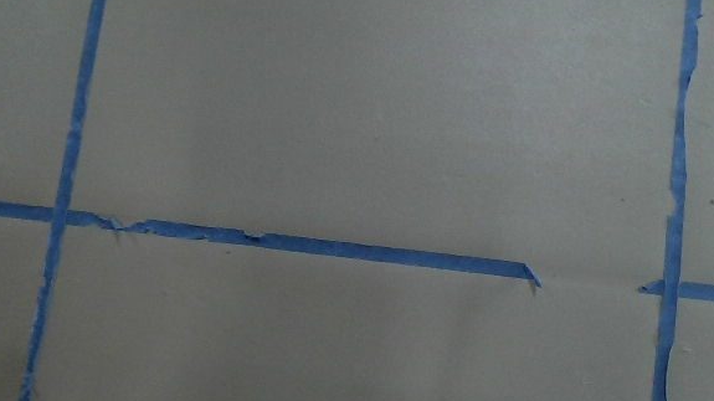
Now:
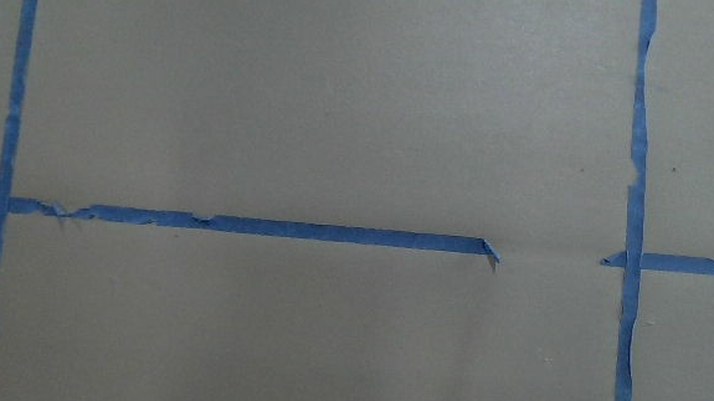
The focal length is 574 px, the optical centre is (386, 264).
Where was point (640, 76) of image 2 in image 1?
[680, 110]
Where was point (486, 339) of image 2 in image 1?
[525, 361]
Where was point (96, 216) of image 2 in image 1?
[150, 231]
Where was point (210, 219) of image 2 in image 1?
[260, 236]
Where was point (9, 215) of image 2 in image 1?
[67, 227]
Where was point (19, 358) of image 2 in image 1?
[72, 365]
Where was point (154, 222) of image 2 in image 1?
[207, 238]
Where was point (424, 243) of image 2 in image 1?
[466, 266]
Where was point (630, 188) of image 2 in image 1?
[669, 218]
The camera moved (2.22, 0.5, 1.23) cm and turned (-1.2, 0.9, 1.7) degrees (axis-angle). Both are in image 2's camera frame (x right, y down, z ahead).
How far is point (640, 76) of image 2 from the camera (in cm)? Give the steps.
In image 1: (680, 110)
Lens distortion: small
With the camera's turn undone = (680, 110) rotated by (1.2, -0.9, -1.7) degrees = (666, 90)
Parallax in x = 666 − 640 = 26 px
Pixels from centre = 666 − 386 = 280 px
Depth = (focal length × move right − pixels from centre × move ahead) ÷ parallax = (574 × 2.22 − 280 × 1.23) ÷ 26 = (1274.28 − 344.4) ÷ 26 = 929.88 ÷ 26 = 35.8 cm
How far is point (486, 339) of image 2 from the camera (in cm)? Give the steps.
In image 1: (525, 361)
Lens distortion: small
With the camera's turn undone = (525, 361) rotated by (1.2, -0.9, -1.7) degrees = (518, 344)
Parallax in x = 518 − 486 = 32 px
Pixels from centre = 518 − 386 = 132 px
Depth = (focal length × move right − pixels from centre × move ahead) ÷ parallax = (574 × 2.22 − 132 × 1.23) ÷ 32 = (1274.28 − 162.36) ÷ 32 = 1111.92 ÷ 32 = 34.7 cm
